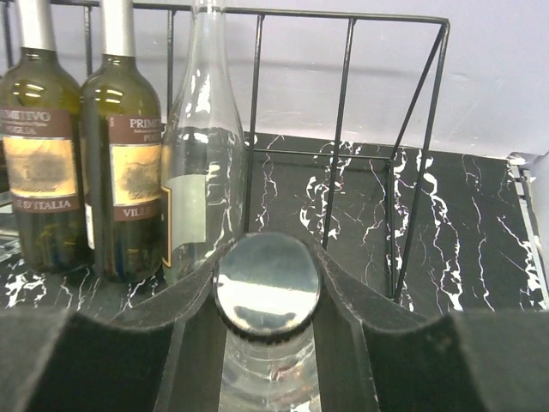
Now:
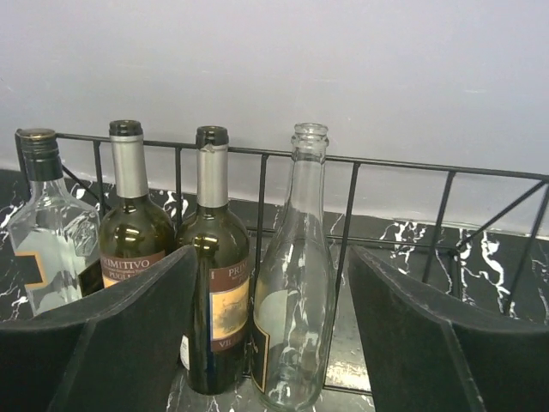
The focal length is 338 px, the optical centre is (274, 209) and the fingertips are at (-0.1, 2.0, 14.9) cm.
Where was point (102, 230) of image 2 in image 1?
[2, 88]
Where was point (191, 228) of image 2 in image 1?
[93, 82]
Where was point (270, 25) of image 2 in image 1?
out of view
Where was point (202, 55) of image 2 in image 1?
out of view
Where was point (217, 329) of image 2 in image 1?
[120, 191]
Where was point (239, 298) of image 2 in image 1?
[146, 161]
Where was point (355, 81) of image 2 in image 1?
out of view
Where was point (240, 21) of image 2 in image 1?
out of view
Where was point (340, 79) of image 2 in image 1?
out of view
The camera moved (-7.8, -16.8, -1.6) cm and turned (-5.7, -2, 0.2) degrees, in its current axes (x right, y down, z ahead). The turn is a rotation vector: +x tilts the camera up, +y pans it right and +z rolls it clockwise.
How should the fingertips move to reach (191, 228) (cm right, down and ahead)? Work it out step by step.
Same point in image 1: (93, 82)
Lens distortion: small
Corrected for the turn = (93, 82) rotated by (5.7, 2, -0.2) degrees = (100, 45)
Shift in y = 45 - 228 = -183 px
Pixels from centre = 45 - 209 = -164 px
Depth = (focal length × move down - pixels from centre × move ahead) / shift = (338 × (-16.8) - (-164) × (-1.6)) / (-183) = (-5678.4 - 262.4) / (-183) = -5940.8 / (-183) = 32.5 cm
Right of the camera = (x - centre x) × depth / focal length = (191 - 274) × 32.5 / 338 = -8.0 cm
Down from the camera = (y - centre y) × depth / focal length = (228 - 209) × 32.5 / 338 = 1.8 cm
Offset = (right, down, depth) - fingertips = (-8.0, 1.8, 32.5) - (-0.1, 2.0, 14.9) = (-7.9, -0.2, 17.6) cm
Between the fingers? no
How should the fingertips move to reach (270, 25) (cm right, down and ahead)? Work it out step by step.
Same point in image 1: out of view, so can't triangulate
Depth by eye ≈ 26.8 cm
Right of the camera ≈ -0.3 cm
Down from the camera ≈ -14.8 cm
Offset = (right, down, depth) - fingertips = (-0.3, -14.8, 26.8) - (-0.1, 2.0, 14.9) = (-0.2, -16.8, 11.9) cm
Between the fingers? no
